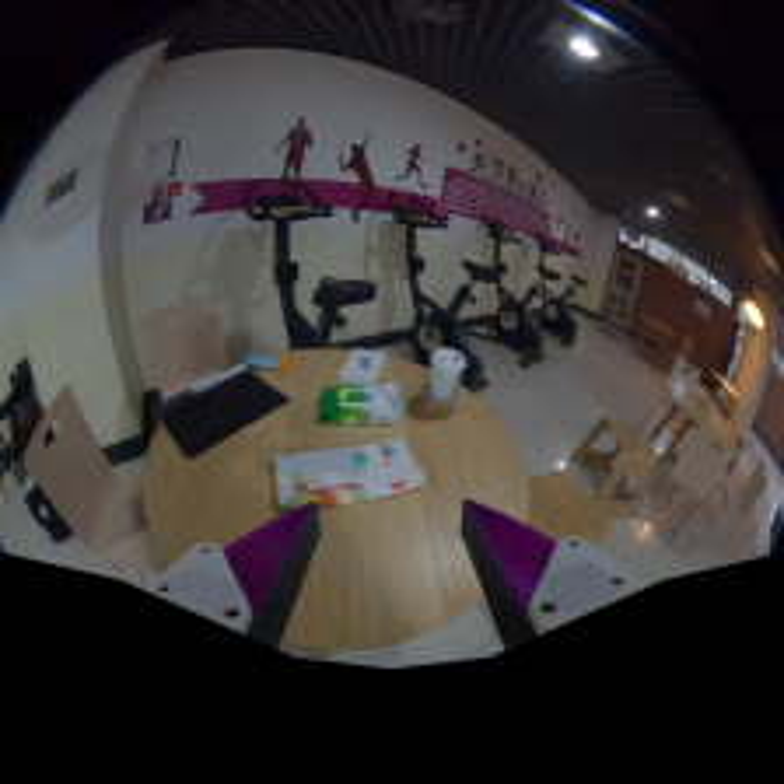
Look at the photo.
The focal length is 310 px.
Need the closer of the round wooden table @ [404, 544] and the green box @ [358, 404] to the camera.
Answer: The round wooden table.
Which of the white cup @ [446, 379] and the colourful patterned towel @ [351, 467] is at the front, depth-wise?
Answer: The colourful patterned towel.
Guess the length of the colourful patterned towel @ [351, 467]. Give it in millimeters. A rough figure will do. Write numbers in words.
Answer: Two hundred seventy-four millimetres.
